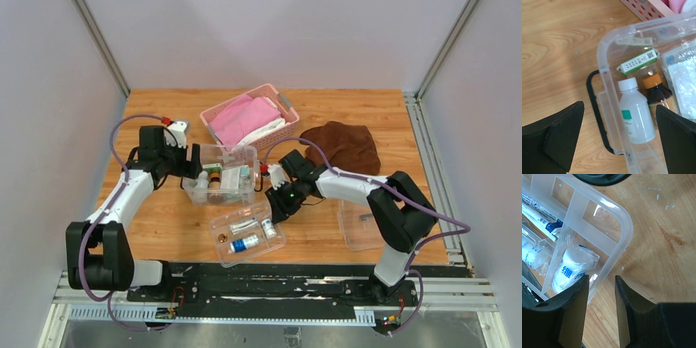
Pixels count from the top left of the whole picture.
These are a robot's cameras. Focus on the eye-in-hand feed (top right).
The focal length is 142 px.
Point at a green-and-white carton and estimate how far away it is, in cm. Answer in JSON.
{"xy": [638, 61], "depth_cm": 21.6}
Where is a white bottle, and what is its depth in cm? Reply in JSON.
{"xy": [636, 118], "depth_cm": 20.9}
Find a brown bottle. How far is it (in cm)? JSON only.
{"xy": [657, 92], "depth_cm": 21.9}
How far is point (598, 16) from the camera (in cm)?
24.1
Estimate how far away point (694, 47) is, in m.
0.214
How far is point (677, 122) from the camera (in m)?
0.093
